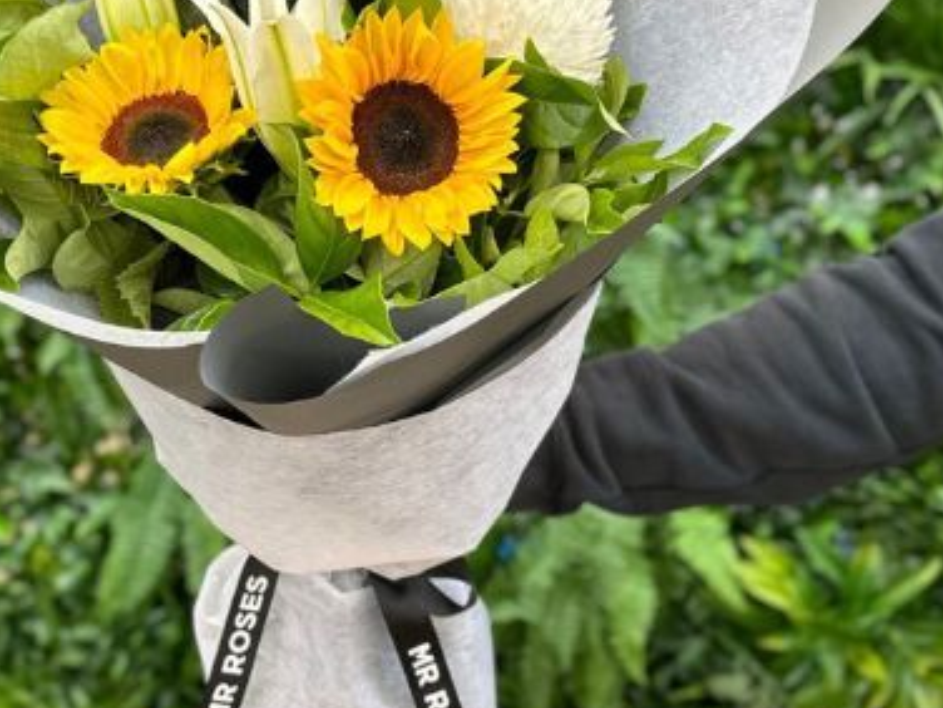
### Under 200 cm from the camera, the ribbon tag at pixel [432, 674]? (Y/N)
Y

### Please report the distance between the lens and the grey sleeve. Answer in centimetres. Number only.
116.5

### Calculate the distance from the grey sleeve at pixel [919, 320] to the paper cone wrap at pixel [372, 468]. Answer in centimetres. Number only.
38.2

### What depth does the camera see the paper cone wrap at pixel [372, 468] at? Answer in centimetres. Number only.
92.7

### Compute the depth of point [18, 234] in camera coordinates. Answer in centimetres. Number only.
95.1

